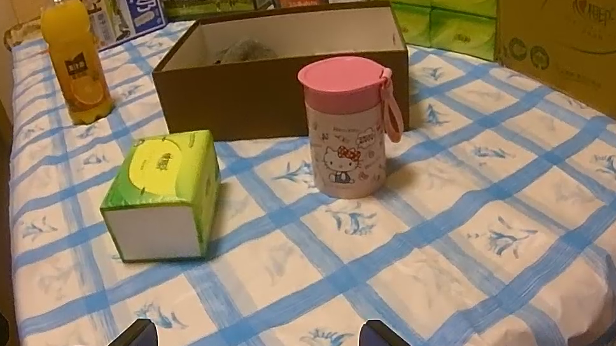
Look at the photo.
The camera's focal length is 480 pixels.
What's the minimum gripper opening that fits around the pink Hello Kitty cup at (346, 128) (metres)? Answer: 0.104 m
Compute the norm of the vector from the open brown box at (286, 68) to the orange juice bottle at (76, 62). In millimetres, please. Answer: 401 mm
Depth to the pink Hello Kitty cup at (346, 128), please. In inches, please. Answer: 18.9 in
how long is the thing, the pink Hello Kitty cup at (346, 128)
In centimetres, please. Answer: 16.0 cm
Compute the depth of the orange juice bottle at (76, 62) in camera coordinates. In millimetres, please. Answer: 756 mm
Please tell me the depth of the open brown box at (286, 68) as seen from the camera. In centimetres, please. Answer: 58.3 cm
